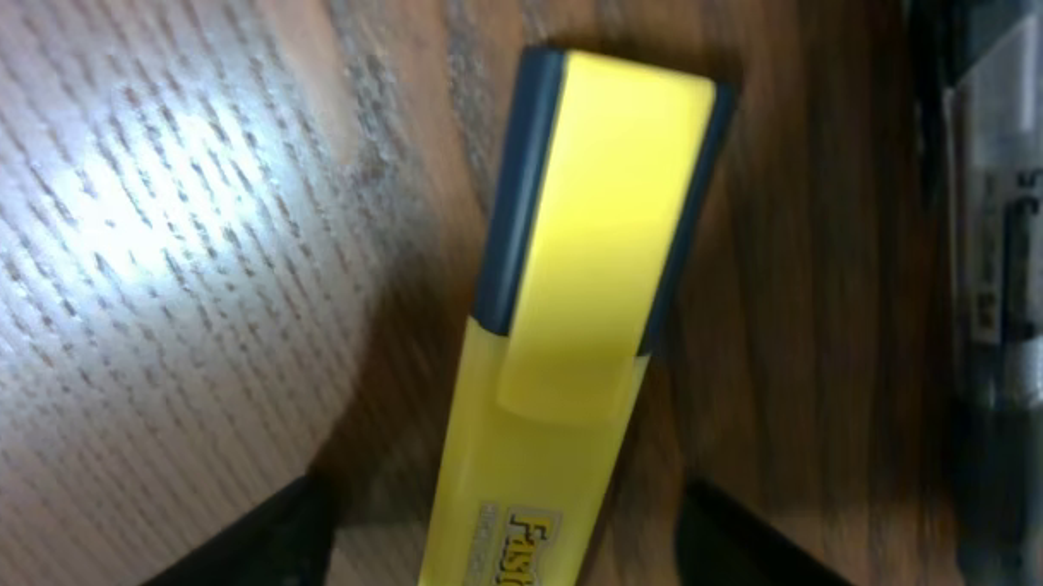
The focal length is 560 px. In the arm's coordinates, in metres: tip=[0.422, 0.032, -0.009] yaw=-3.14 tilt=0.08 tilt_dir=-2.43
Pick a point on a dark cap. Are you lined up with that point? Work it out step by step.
Dark cap: at (994, 489)
Spot straight below the gripper: (493, 506)
Error right in the image ≈ 0.079 m
Error up in the image ≈ 0.010 m
Image right, in the arm's axes = (cos(yaw), sin(yaw)) = (cos(-3.14), sin(-3.14)) = (-1.000, -0.002)
Image up, in the arm's axes = (-sin(yaw), cos(yaw)) = (0.002, -1.000)
Move = error right · image right + error up · image up = 0.079 · (-1.000, -0.002) + 0.010 · (0.002, -1.000) = (-0.079, -0.010) m
Target = tip + move = (0.422, 0.032) + (-0.079, -0.010) = (0.343, 0.022) m
Distance to move = √((-0.079)² + (-0.010)²) = 0.080 m
Lined up (within 0.02 m)? 0.080 ≥ 0.02, so no
